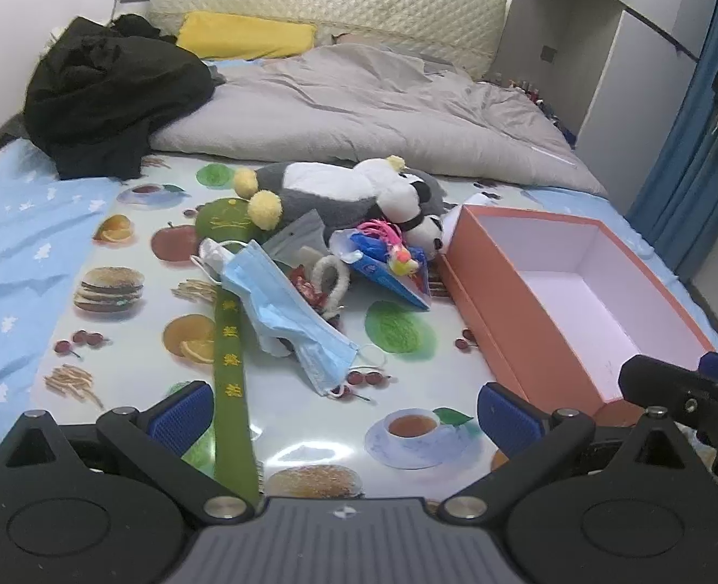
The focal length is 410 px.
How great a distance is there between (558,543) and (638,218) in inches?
114.78

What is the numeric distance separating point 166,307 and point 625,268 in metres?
0.700

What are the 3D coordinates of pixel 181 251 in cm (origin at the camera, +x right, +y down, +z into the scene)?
(-25.1, -5.8, 54.0)

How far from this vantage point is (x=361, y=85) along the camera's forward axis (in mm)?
1105

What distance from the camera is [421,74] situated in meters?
1.272

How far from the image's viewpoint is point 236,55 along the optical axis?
1493mm

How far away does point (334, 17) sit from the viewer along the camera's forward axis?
1692 millimetres

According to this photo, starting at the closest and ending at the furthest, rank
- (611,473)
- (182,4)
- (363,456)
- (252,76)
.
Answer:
(611,473), (363,456), (252,76), (182,4)

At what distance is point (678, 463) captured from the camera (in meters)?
0.064

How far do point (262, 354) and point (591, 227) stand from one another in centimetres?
58.6

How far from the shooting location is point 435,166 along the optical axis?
85.6cm

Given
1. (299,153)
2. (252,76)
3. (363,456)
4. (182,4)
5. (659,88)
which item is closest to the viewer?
(363,456)

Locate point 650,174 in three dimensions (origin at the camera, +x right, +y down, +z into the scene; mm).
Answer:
(1884, -749, 2062)

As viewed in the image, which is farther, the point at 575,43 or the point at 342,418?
the point at 575,43

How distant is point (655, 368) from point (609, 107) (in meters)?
2.278

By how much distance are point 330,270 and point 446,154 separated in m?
0.498

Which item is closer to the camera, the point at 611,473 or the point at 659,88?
the point at 611,473

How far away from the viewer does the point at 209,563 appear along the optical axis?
0.147 ft

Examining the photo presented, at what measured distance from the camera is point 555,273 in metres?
0.684

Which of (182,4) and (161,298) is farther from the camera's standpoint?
(182,4)

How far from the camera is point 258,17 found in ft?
5.320

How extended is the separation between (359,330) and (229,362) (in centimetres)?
17.0

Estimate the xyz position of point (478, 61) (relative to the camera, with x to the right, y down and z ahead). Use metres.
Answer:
(0.662, -1.253, 1.907)
